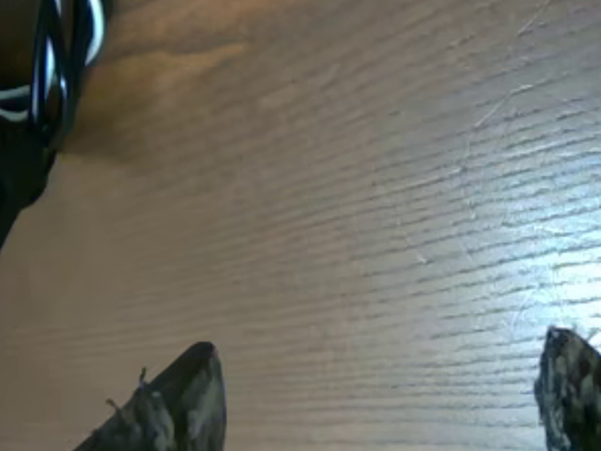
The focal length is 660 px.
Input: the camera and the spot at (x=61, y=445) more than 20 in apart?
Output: no
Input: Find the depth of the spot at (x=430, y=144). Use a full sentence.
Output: Seen from the camera, the spot at (x=430, y=144) lies at a depth of 7.4 in.
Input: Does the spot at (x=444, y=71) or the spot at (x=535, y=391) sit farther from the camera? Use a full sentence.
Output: Depth comparison of the spot at (x=444, y=71) and the spot at (x=535, y=391): the farther is the spot at (x=535, y=391).
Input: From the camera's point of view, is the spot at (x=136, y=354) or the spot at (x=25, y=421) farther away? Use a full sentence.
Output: Comparing the spot at (x=25, y=421) with the spot at (x=136, y=354), the object at greater depth is the spot at (x=25, y=421).
